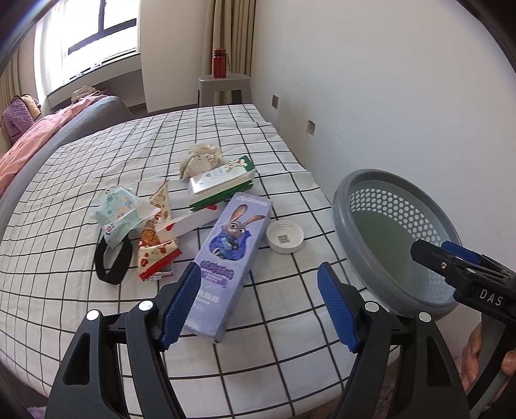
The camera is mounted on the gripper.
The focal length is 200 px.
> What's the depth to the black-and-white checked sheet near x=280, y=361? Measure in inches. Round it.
5 in
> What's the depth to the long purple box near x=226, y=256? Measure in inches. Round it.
6 in
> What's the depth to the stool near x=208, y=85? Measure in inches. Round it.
33 in
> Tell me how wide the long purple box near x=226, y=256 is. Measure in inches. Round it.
2 in
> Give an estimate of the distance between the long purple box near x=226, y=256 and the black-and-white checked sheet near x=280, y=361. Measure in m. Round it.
0.10 m
